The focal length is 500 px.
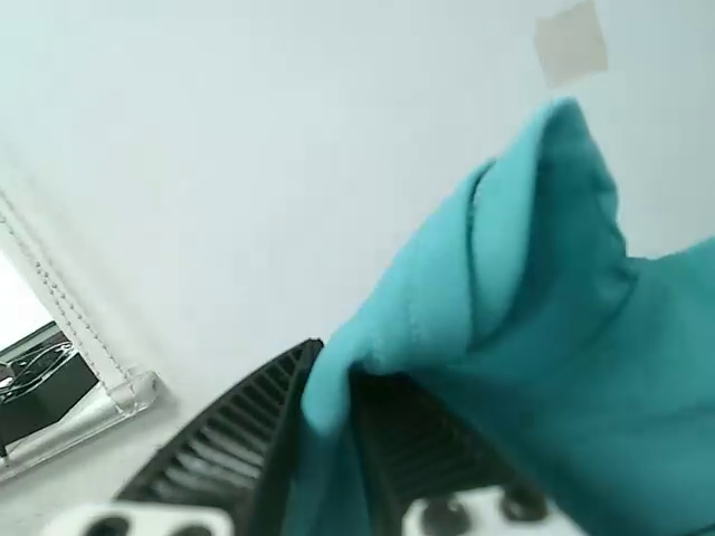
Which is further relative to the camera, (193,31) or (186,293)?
(186,293)

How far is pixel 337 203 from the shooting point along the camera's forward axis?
547 mm

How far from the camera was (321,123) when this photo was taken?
1.722 feet

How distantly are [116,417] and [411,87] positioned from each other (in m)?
0.52

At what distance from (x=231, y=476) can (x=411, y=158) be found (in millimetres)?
474

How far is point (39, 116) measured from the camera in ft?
1.78

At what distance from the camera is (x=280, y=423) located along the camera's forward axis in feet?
0.33

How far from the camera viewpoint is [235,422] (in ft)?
0.33

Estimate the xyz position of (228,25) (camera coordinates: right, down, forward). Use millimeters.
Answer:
(-126, -243, 504)

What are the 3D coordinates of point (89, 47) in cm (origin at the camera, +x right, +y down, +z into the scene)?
(-27.2, -22.8, 51.9)

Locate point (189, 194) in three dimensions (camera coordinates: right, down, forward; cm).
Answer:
(-18.3, -8.2, 55.5)

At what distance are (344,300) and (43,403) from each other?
41.6 cm

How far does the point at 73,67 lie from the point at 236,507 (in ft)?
1.90

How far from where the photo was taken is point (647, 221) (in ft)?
1.73

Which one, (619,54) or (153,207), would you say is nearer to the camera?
(619,54)

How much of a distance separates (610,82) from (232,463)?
533 millimetres

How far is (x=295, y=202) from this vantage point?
550 millimetres

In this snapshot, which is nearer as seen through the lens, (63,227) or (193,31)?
(193,31)

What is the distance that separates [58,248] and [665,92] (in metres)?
0.67

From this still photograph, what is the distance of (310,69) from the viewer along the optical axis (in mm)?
511

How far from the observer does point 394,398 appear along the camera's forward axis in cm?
11.7
